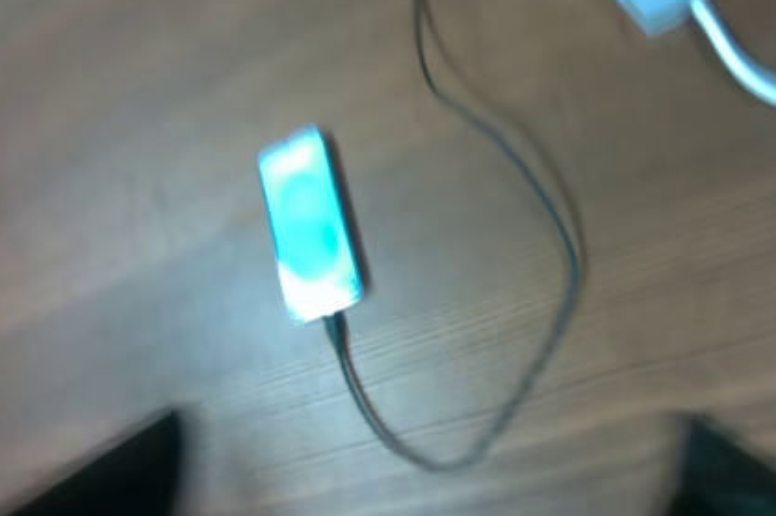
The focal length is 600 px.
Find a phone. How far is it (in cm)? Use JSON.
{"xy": [320, 277], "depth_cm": 47.7}
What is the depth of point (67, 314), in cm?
59.2
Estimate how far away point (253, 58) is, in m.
0.565
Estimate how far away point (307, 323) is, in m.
0.480
